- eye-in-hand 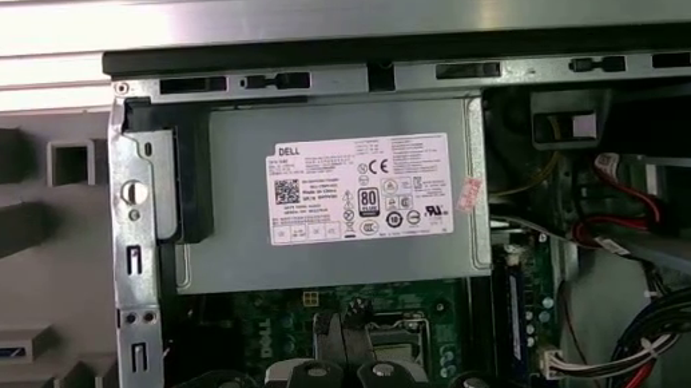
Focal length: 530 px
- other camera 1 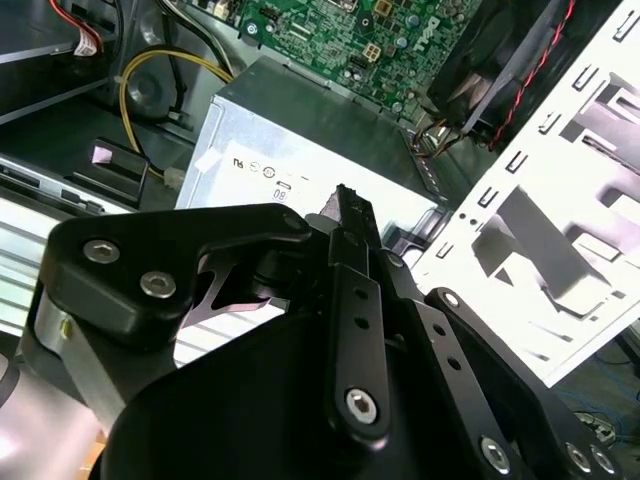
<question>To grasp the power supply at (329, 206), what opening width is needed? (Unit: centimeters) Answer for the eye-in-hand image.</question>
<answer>About 10.9 cm</answer>
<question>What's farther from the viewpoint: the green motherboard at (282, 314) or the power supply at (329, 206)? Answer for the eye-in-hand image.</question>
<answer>The green motherboard</answer>
